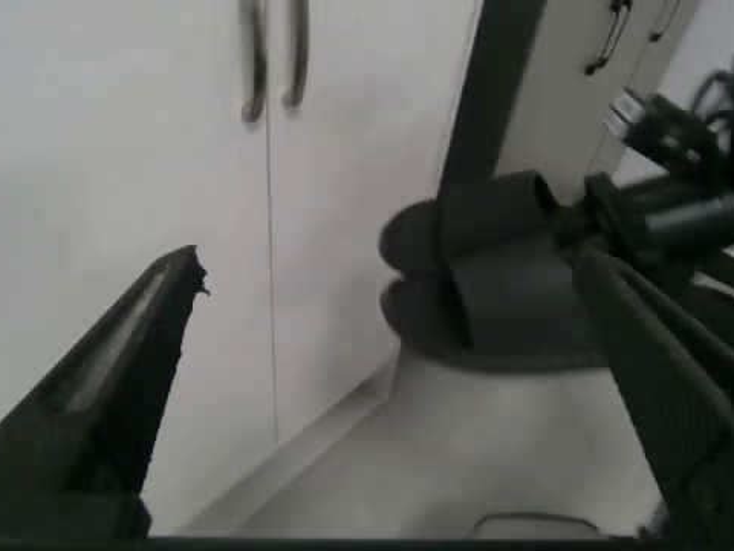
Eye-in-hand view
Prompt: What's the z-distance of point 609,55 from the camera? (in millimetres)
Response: ~890 mm

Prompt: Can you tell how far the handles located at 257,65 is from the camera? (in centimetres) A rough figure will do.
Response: ~25 cm

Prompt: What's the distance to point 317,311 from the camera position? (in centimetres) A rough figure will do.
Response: ~42 cm

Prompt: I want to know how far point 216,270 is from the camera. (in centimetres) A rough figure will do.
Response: ~30 cm

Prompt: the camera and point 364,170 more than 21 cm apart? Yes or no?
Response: yes

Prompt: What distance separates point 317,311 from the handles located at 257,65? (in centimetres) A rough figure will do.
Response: ~22 cm

